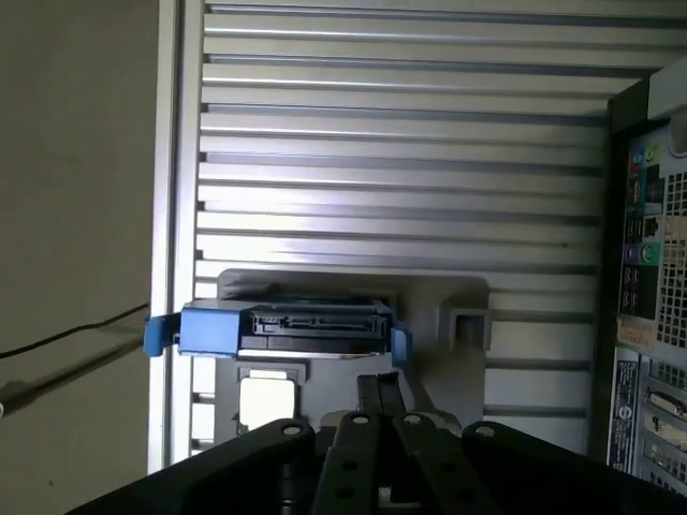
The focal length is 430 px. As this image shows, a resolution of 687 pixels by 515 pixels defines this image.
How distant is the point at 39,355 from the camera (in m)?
1.17

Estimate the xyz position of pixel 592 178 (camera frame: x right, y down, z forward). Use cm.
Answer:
(20.3, -6.9, 34.5)

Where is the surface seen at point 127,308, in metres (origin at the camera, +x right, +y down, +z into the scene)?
(-0.587, 0.123, 1.150)

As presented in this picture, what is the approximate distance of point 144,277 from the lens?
1.15m

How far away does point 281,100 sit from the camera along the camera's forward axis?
34.8cm

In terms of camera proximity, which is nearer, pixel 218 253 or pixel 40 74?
pixel 218 253

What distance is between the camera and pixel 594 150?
0.34 metres

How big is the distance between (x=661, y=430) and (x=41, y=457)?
1.43m

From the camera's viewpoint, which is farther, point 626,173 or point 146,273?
point 146,273

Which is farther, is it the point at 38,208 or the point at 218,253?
the point at 38,208

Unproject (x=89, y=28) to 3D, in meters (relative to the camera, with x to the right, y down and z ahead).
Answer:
(-0.701, -0.650, 1.162)

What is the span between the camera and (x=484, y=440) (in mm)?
108

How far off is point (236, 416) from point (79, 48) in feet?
4.17

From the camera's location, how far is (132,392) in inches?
45.11

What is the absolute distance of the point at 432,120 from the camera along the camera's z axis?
34.5cm

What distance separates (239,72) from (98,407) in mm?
1134

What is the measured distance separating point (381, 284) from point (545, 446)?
0.793 feet

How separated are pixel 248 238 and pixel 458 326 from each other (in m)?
0.18

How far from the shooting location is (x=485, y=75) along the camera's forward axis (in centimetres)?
34.4

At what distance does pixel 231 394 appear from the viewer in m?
0.34

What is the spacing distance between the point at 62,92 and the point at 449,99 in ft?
4.08
